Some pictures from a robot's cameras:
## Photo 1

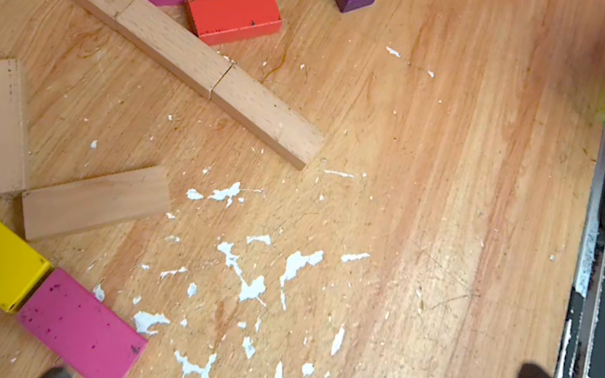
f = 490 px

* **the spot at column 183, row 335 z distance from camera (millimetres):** 284
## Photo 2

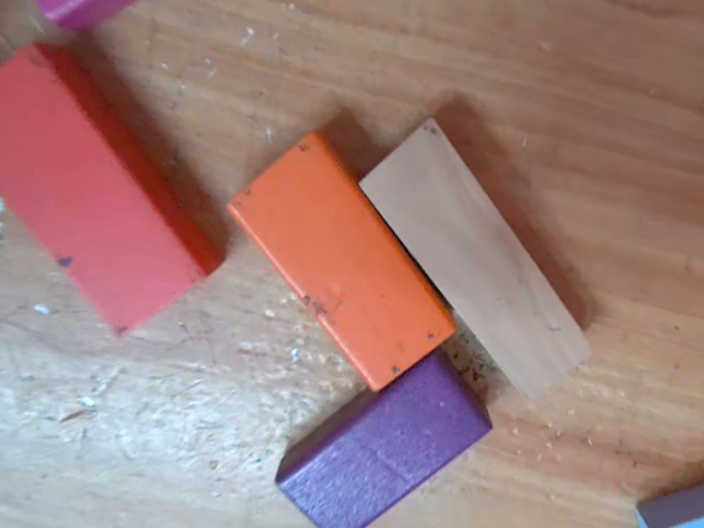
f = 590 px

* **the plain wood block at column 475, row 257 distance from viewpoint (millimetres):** 156
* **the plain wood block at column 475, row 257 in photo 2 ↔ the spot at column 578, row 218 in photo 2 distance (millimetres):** 35
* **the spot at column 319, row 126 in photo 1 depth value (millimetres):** 336
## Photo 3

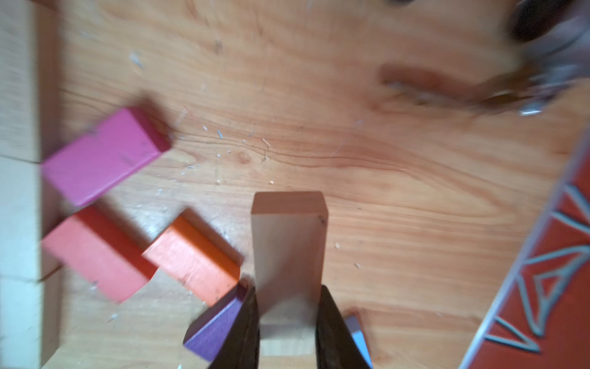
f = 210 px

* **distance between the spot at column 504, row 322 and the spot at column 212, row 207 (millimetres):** 348
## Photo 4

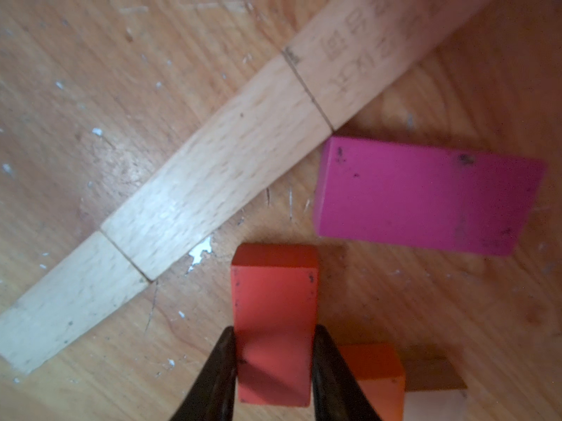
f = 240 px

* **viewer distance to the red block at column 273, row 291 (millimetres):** 80
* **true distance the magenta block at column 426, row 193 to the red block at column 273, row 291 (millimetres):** 55
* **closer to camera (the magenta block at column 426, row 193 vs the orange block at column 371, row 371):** magenta block
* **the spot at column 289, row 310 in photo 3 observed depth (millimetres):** 81
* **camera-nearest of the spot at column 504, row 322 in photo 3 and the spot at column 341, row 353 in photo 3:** spot at column 341, row 353 in photo 3
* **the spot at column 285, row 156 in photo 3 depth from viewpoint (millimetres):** 148
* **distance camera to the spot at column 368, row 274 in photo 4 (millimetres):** 95
